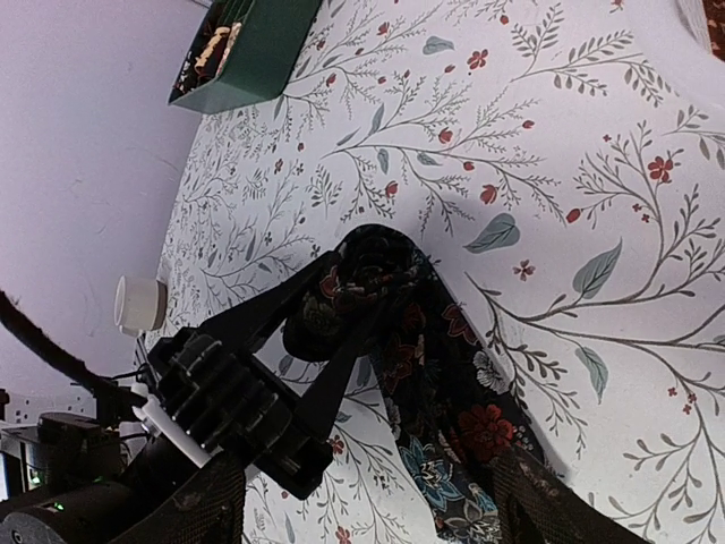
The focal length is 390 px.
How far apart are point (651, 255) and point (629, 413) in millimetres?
70

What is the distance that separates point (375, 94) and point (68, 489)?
34.2 centimetres

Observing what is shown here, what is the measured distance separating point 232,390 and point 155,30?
32.48 inches

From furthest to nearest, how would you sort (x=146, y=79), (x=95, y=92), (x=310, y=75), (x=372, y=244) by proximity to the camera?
1. (x=146, y=79)
2. (x=95, y=92)
3. (x=310, y=75)
4. (x=372, y=244)

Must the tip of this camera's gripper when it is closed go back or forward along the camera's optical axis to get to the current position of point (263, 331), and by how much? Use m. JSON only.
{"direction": "forward", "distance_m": 0.087}

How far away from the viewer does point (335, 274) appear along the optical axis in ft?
0.610

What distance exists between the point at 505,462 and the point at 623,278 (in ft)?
0.366

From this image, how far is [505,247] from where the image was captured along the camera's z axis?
0.642ft

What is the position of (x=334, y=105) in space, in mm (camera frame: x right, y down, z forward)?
(-27, -151, 336)

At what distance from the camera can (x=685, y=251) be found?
0.128 meters

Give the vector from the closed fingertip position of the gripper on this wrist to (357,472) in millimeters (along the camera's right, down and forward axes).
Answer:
(-6, 87, 148)

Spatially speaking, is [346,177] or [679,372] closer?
[679,372]

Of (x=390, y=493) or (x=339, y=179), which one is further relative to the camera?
(x=339, y=179)

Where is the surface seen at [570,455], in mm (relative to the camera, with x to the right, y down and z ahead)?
(97, 87, 149)

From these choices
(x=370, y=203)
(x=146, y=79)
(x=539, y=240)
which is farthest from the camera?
(x=146, y=79)

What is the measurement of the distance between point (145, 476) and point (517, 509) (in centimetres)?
16.2

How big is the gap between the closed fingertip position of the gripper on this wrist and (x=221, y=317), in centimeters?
10.4

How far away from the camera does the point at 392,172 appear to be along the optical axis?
0.267m

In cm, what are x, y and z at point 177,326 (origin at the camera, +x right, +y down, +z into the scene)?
(-29.0, 9.0, 55.0)

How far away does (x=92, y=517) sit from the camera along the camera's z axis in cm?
10.2

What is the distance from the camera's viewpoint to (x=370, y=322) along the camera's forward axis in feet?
0.617

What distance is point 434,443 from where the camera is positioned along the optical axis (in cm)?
18.5

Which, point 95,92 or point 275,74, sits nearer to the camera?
point 275,74

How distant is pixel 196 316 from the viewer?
1.617 ft

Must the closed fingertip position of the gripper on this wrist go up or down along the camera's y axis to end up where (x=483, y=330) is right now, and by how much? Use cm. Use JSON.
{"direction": "up", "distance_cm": 2.0}

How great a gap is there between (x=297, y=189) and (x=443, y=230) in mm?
176

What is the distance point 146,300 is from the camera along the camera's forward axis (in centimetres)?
58.7
